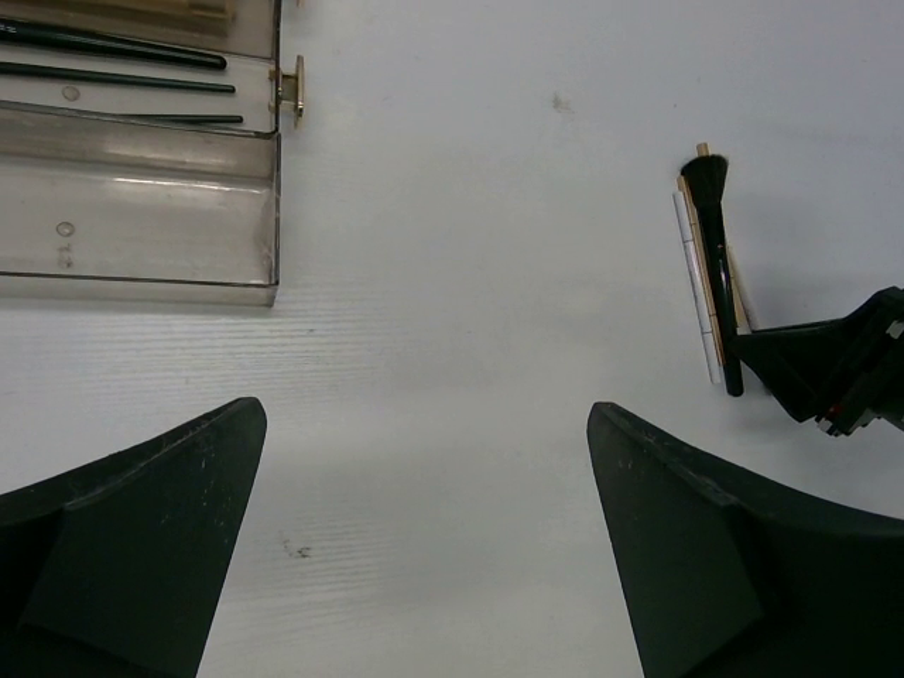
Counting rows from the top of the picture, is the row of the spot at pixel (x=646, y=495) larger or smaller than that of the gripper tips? Larger.
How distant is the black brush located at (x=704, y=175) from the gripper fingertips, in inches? ~14.9 inches.
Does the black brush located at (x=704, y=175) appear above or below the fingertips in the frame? Above.
